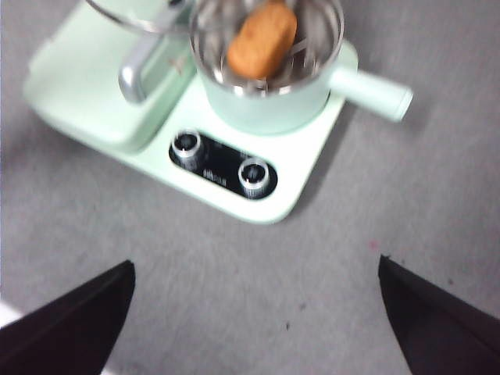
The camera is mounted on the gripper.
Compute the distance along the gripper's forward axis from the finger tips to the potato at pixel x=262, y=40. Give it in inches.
10.9
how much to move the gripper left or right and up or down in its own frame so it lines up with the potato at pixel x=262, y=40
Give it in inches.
right by 0.2; up by 3.2
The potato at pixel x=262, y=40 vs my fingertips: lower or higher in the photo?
higher
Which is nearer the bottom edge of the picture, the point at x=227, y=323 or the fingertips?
the point at x=227, y=323
